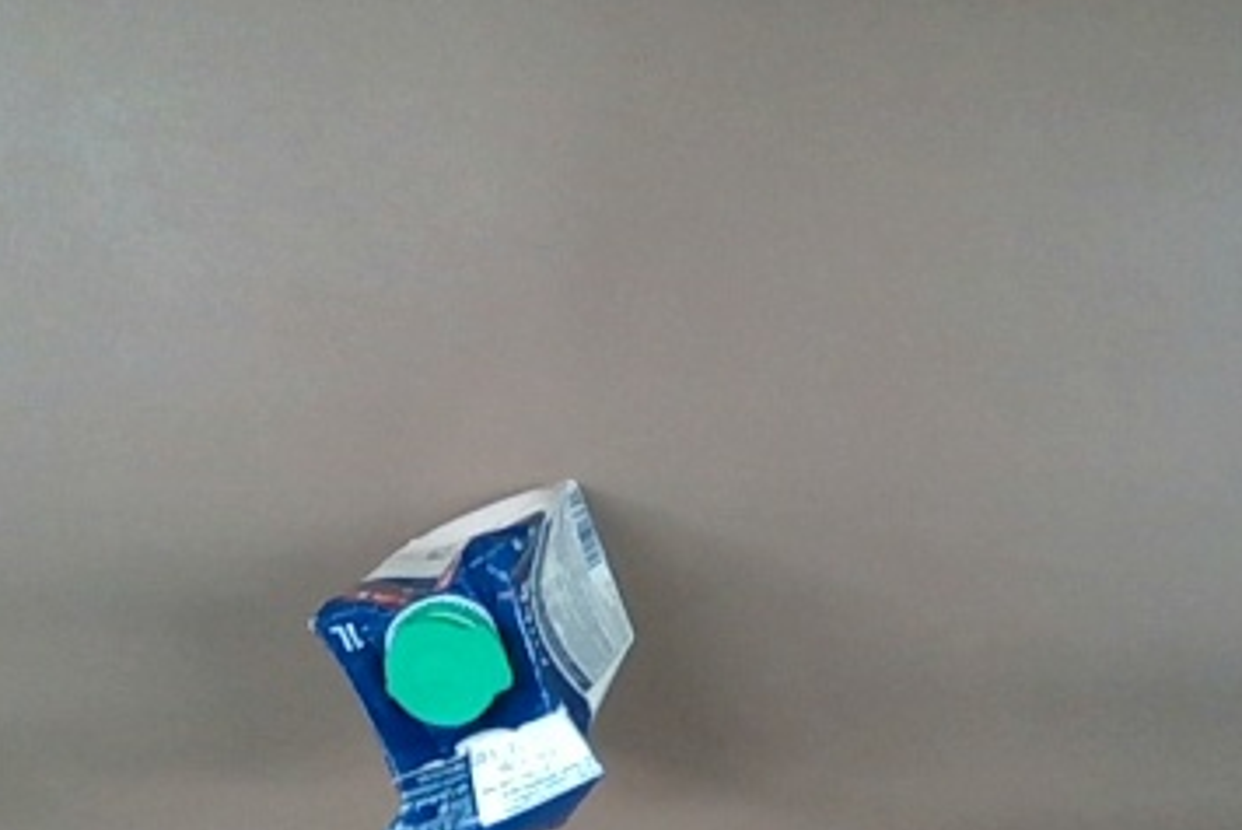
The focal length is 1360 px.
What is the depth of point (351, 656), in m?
0.36
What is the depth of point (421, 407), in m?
0.54
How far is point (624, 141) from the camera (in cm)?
52.9
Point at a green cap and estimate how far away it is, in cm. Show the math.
Pixel: (446, 649)
Edges: (399, 615), (488, 704)
Span in pixels = sqrt((488 - 399)**2 + (704 - 615)**2) = 126 px
Actual span ~ 3.3 cm
Depth = focal length * actual span / span in pixels = 1360 * 3.3 / 126 = 35.6 cm
